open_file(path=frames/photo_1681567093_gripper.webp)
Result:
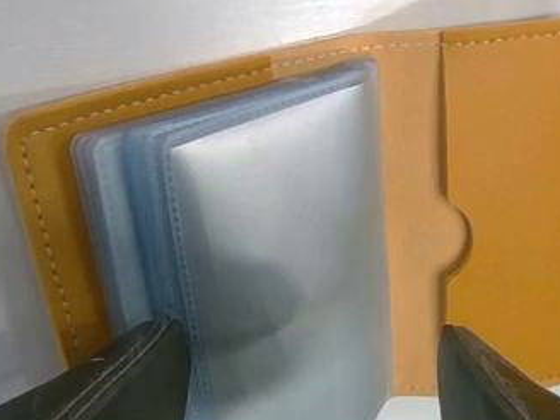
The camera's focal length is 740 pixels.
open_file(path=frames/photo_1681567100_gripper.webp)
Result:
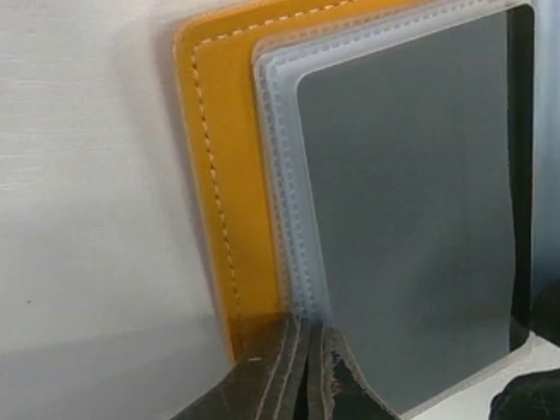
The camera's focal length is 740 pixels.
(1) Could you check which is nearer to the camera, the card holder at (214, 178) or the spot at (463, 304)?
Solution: That's the card holder at (214, 178).
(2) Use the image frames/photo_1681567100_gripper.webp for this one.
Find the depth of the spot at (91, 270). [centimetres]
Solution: It's roughly 12.9 cm from the lens.
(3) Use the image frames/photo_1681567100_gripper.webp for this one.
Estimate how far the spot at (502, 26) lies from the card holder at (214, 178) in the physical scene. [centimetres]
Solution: Close to 6.9 cm.
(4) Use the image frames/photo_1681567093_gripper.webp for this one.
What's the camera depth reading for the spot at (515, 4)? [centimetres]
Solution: It's 19.6 cm away.
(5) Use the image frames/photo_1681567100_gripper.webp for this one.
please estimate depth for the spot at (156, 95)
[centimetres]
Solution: Somewhere near 12.6 cm.
